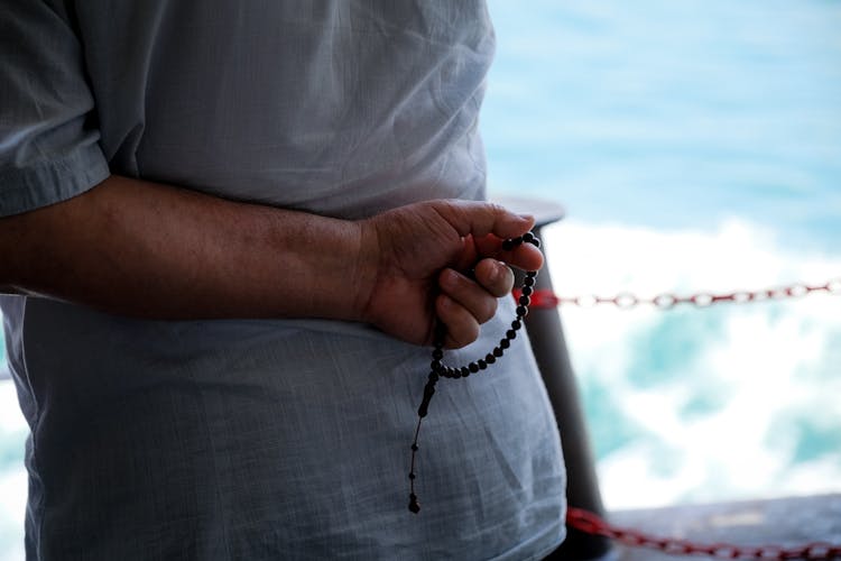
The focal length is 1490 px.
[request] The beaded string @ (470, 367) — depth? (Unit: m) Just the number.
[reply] 0.990
